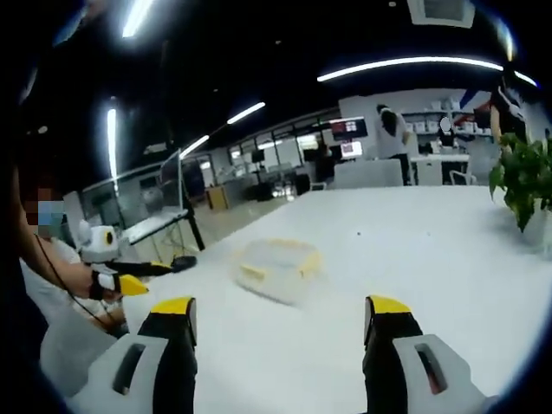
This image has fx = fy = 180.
the surface at <322, 284> distance from the surface at <332, 261> ... 8.6 centimeters.
distance camera to the surface at <332, 261> ... 40.7 centimeters.
the surface at <322, 284> range from camera ... 33.5 centimeters.
measured depth of the surface at <194, 147> ... 511.3 centimeters.
distance camera to the surface at <326, 326> ... 23.2 centimeters.
front-most of the surface at <360, 156>, the surface at <148, 154> ... The surface at <360, 156>.
the surface at <184, 283> observed depth ... 43.4 centimeters.
